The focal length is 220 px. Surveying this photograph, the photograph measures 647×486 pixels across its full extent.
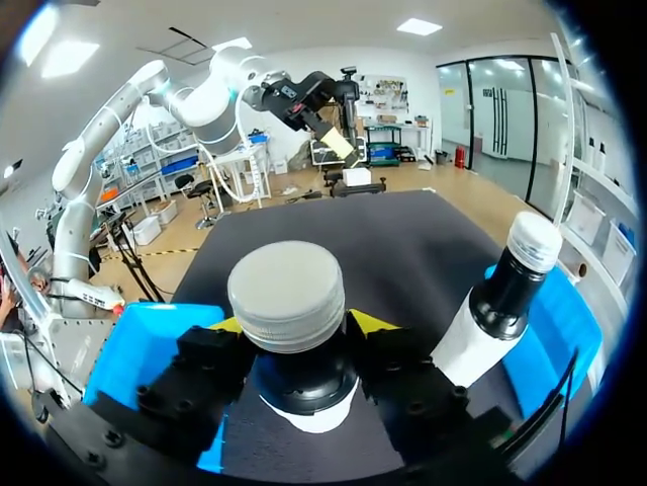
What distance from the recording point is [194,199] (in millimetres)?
3243

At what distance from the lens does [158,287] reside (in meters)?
1.455

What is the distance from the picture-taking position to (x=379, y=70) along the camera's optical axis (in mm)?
3184

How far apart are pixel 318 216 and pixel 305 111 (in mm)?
302

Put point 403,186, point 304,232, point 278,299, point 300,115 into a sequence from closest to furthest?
point 278,299
point 300,115
point 304,232
point 403,186

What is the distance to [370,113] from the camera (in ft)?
12.152

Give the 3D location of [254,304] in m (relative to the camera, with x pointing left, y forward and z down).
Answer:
(0.020, 0.068, 0.023)

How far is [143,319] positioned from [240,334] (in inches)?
10.48

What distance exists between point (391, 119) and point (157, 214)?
15.036 feet

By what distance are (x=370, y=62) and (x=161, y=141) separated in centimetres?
450.1

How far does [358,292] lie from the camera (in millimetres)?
315

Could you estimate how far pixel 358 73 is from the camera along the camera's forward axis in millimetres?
3235

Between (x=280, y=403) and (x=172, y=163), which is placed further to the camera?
(x=172, y=163)

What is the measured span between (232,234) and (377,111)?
14.297 ft

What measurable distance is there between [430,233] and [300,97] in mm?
372

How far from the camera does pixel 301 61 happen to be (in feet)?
10.041

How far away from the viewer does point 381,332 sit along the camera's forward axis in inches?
3.10

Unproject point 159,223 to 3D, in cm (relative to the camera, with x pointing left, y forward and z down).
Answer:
(214.7, 245.4, -19.5)

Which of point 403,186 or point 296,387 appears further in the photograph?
point 403,186

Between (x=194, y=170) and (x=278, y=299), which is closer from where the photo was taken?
(x=278, y=299)

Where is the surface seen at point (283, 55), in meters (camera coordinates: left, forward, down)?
(0.541, 2.961, -3.476)

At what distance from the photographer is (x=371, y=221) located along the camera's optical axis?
1.599 ft

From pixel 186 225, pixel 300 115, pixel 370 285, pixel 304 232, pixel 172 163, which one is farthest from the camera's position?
pixel 172 163
